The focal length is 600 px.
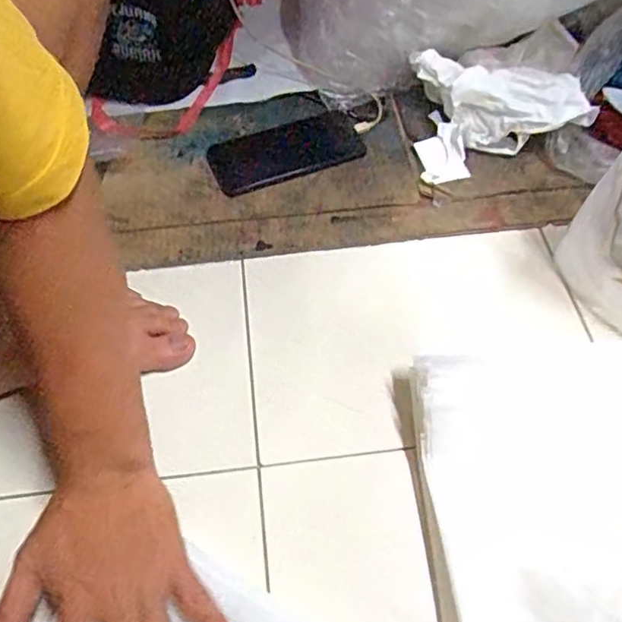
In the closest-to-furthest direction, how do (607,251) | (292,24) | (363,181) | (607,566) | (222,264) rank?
(607,566)
(607,251)
(222,264)
(363,181)
(292,24)

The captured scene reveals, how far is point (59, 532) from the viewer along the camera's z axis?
367 millimetres

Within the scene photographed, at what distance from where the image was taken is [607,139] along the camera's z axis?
649 mm

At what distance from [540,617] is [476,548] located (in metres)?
0.06

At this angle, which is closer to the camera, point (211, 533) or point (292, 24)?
point (211, 533)

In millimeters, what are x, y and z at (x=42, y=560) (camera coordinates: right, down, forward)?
(-164, 153, 364)

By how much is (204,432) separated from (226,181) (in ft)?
0.93

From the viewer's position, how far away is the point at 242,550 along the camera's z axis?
0.42 meters

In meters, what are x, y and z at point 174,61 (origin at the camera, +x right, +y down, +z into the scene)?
(-0.165, -0.301, 0.721)

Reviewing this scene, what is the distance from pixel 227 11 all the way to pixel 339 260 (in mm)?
353

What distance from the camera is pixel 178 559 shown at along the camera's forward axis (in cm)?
37.6

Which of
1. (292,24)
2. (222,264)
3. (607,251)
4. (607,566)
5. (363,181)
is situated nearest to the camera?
(607,566)

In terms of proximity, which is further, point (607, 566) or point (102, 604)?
point (607, 566)

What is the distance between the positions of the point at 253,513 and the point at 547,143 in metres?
0.49

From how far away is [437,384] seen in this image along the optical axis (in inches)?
17.34

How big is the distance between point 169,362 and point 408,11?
1.440 ft

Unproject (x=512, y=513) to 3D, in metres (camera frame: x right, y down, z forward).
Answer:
(0.142, 0.143, 0.420)

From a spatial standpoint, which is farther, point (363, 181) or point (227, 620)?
point (363, 181)

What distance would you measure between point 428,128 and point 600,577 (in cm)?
48.7

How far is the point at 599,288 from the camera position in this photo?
0.53 m

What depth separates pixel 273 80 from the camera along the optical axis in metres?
0.71

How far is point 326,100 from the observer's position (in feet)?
2.27

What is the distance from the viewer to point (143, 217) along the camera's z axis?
60.4 cm
